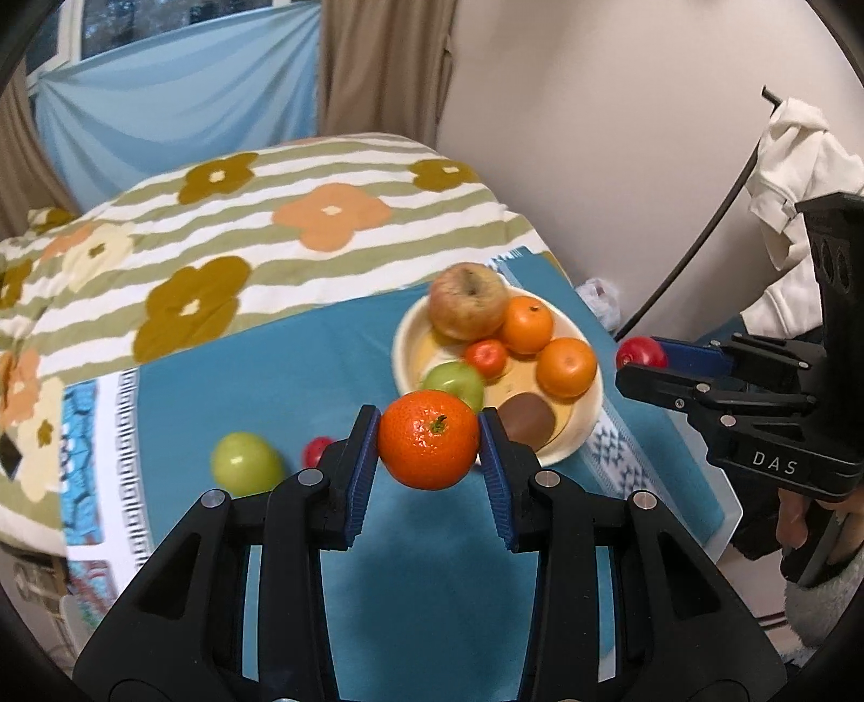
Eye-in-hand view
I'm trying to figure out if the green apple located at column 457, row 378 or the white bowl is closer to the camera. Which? The nearer one is the green apple.
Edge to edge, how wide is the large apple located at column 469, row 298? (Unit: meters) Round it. 0.07 meters
